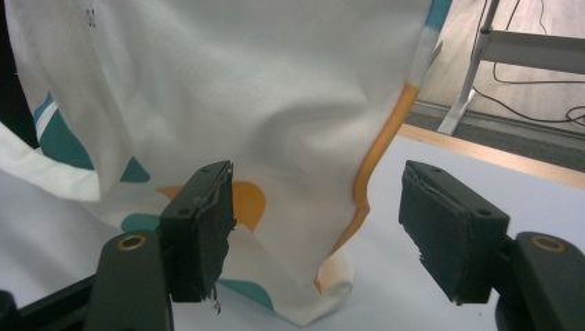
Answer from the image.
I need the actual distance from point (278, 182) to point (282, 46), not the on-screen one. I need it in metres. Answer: Around 0.070 metres.
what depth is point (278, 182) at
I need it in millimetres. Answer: It's roughly 162 millimetres from the lens.
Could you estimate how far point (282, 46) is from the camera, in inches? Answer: Somewhere near 5.0 inches.
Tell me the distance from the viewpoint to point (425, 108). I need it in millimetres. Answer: Roughly 1654 millimetres.
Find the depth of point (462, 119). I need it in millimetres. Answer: About 1553 millimetres.
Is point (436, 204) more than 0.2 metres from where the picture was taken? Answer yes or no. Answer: No
